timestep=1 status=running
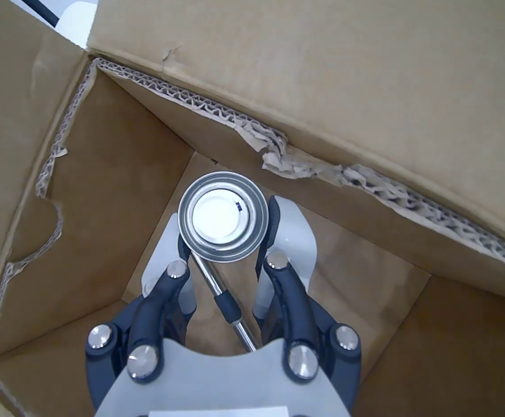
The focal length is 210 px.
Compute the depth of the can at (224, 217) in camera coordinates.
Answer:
3.8 in
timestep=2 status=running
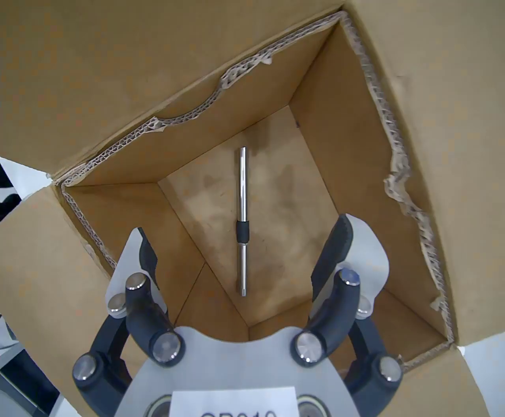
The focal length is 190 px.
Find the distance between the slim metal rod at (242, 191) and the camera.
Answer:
10.6 in
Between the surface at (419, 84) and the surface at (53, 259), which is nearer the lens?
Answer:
the surface at (419, 84)
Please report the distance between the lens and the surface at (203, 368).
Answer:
2.1 in
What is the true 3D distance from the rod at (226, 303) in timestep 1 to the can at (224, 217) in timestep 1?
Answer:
6.6 in
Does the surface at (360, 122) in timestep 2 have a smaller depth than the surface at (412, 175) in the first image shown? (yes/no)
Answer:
no
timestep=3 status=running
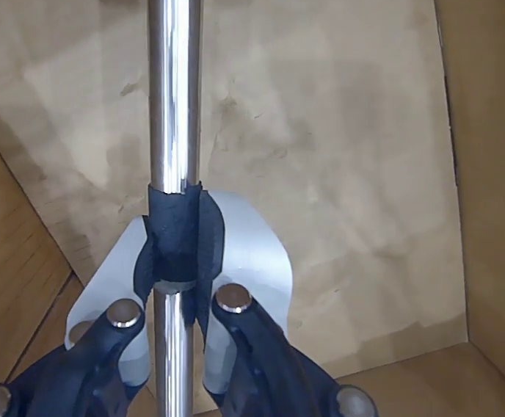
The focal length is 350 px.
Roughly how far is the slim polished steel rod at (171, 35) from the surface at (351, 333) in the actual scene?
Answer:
8.3 in
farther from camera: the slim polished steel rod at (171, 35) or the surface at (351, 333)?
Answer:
the surface at (351, 333)
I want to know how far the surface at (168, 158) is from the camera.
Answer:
4.1 in
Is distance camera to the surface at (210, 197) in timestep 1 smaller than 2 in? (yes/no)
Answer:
no
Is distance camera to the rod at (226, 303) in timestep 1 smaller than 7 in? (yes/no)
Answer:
no
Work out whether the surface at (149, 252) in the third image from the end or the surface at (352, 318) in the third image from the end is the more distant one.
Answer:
the surface at (149, 252) in the third image from the end
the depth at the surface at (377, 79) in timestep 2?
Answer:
4.6 in
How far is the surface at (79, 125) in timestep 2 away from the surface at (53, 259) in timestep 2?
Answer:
4.1 in
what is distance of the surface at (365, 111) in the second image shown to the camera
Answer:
5.2 in
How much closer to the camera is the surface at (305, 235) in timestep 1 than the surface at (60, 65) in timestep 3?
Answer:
2.1 in
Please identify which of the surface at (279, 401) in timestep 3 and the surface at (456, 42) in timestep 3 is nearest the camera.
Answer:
the surface at (279, 401) in timestep 3
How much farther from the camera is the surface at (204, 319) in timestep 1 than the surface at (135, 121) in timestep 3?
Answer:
3.3 in
